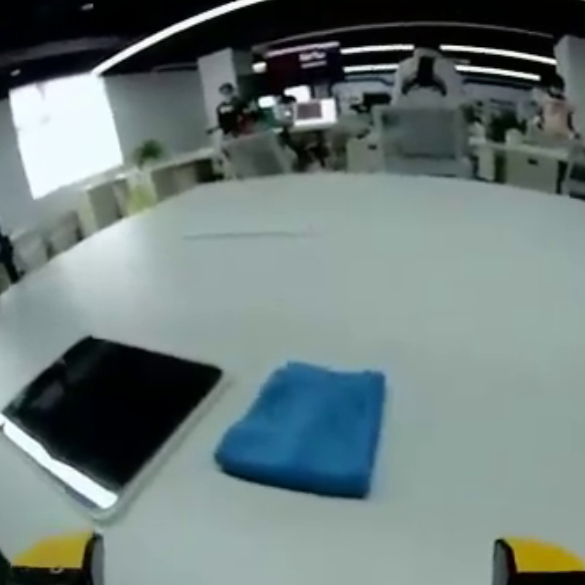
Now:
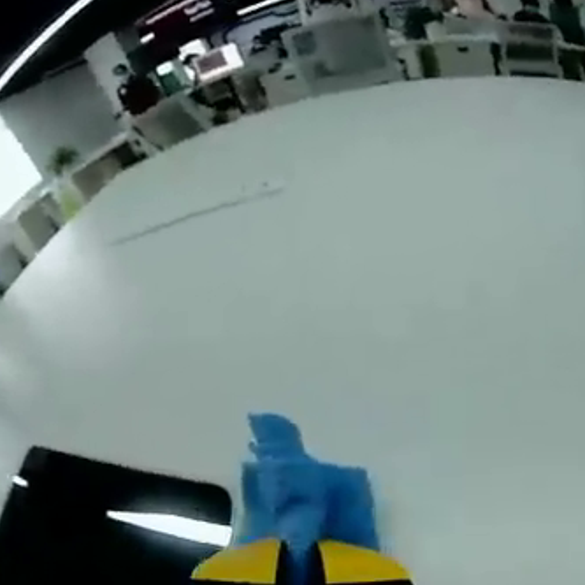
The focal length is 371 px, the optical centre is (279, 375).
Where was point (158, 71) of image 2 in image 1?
[260, 102]
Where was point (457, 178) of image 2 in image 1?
[442, 254]
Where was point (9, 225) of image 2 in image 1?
[78, 194]
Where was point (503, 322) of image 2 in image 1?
[420, 332]
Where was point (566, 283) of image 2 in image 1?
[478, 323]
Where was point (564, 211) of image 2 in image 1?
[508, 287]
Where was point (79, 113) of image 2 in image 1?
[178, 115]
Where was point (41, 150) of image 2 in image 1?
[131, 136]
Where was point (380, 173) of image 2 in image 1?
[391, 240]
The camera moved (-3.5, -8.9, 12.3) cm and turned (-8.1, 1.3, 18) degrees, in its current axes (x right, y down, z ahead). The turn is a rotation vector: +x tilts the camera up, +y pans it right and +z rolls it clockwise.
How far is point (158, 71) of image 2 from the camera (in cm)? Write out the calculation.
Same point in image 1: (260, 102)
Lens distortion: too large to triangulate
Depth ≈ 259.5 cm
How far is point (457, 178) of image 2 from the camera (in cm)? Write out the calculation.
Same point in image 1: (442, 254)
Lens distortion: too large to triangulate
Depth ≈ 29.7 cm
